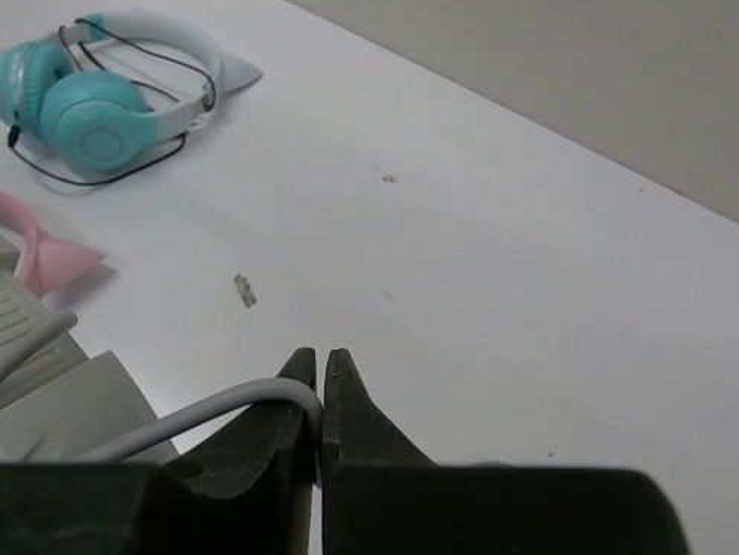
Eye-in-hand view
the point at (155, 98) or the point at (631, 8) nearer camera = point at (631, 8)
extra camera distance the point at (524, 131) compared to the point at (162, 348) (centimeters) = 13
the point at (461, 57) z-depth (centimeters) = 57
